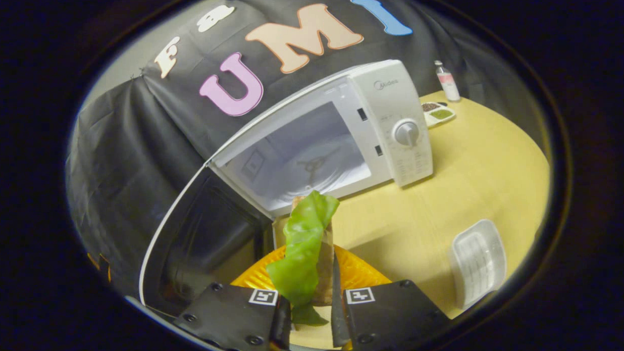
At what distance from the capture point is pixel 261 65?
472 millimetres

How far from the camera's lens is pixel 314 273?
0.271 ft

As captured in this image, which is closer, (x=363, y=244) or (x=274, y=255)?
(x=274, y=255)

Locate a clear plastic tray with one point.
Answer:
[478,261]

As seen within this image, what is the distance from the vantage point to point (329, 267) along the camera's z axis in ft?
0.313

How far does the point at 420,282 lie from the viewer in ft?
0.503

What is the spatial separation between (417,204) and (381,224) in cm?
8.7

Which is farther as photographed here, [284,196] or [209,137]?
[209,137]

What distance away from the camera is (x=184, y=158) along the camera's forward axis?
0.689 metres

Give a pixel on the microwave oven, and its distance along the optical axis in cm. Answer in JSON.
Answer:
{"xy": [388, 120], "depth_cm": 20.9}

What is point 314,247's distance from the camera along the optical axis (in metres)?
0.097

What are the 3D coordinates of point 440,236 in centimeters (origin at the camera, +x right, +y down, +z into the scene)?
(22.2, 11.6, 19.1)

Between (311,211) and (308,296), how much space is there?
0.242 ft

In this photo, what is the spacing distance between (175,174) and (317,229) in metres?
0.899

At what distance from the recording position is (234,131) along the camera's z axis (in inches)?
27.35

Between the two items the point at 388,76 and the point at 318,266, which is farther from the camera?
the point at 388,76

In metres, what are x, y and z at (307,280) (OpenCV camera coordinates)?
(-0.002, 0.070, 0.077)

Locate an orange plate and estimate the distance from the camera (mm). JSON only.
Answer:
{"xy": [358, 271], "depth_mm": 87}

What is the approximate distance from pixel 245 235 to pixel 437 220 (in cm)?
40.2

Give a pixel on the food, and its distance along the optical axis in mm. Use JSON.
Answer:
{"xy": [303, 246], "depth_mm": 96}

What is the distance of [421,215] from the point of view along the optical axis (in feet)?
0.798
